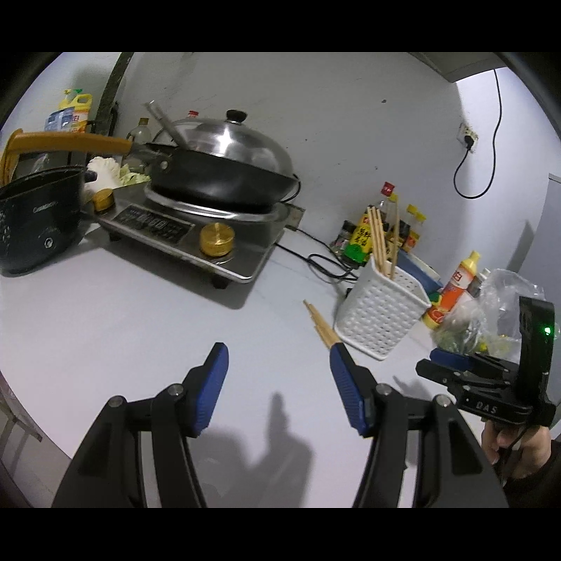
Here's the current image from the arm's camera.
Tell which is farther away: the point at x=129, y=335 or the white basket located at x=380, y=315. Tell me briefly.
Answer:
Farther: the white basket located at x=380, y=315
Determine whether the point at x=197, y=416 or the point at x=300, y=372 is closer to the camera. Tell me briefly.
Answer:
the point at x=197, y=416
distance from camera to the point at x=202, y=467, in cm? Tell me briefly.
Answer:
The point at x=202, y=467 sits about 11.8 cm away.
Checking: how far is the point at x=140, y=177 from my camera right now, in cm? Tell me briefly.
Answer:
Looks like 40.6 cm.
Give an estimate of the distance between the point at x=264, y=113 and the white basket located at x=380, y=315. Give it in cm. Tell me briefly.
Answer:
64.6 cm or so.
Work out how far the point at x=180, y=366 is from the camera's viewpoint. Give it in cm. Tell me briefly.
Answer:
18.8 cm from the camera.
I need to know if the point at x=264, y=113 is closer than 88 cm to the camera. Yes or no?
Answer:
yes
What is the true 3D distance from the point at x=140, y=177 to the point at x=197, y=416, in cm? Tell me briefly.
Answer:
Looks like 57.3 cm.
